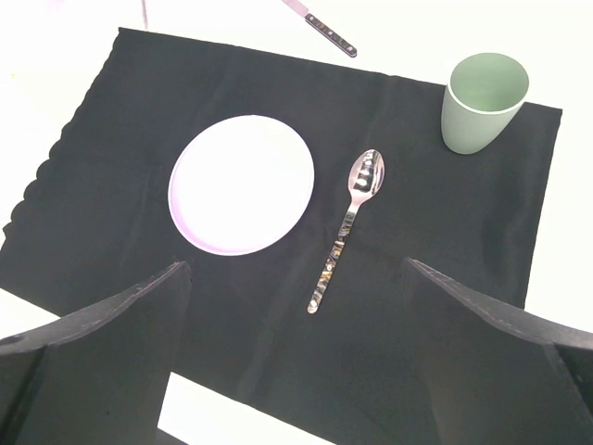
**How much further from the lens than the spot at (110, 307) is the green cup at (482, 101), in m? A rough figure will do.**
0.32

**How much further from the lens than the spoon at (347, 227) is the knife at (324, 32), in m? A rough figure will do.**
0.11

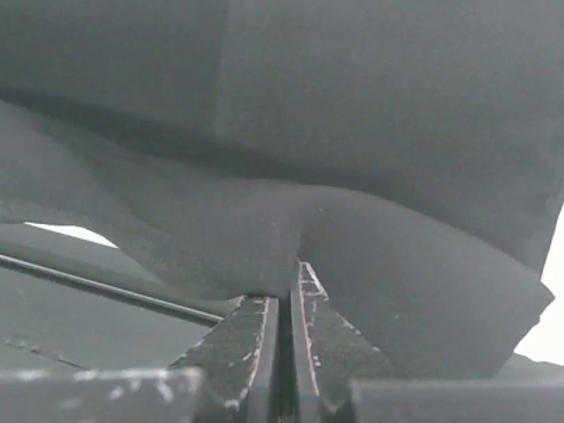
**How much further from the lens than the spot at (280, 299) is the spot at (16, 293), in m? A rough figure will do.**
0.32

**How much further from the lens than the spot at (126, 395) is the spot at (114, 352), in m? A rough figure will do.**
0.38

